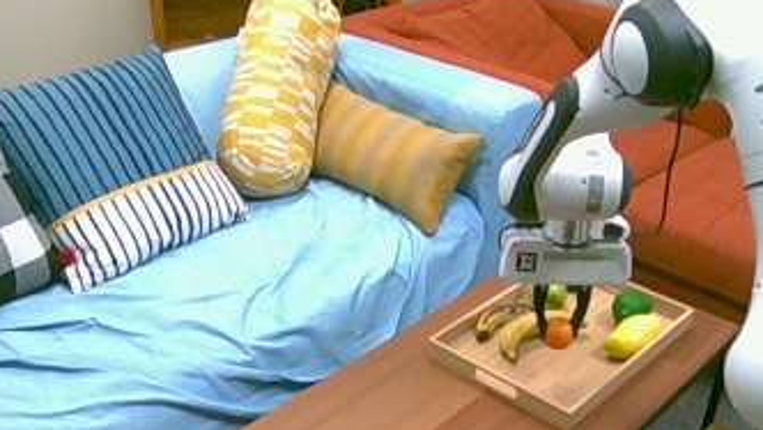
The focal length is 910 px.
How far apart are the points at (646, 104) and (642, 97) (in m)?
0.012
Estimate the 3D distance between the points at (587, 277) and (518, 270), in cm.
10.6
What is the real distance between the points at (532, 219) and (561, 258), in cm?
16.8
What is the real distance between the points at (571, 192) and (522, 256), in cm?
18.6
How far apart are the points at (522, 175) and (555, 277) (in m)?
0.241
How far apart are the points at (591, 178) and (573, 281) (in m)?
0.220
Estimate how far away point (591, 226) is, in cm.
134.1
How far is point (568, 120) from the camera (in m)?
1.085
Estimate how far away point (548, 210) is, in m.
1.230
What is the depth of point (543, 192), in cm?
120.9
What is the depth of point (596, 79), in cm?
105.5
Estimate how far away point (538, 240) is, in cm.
137.6
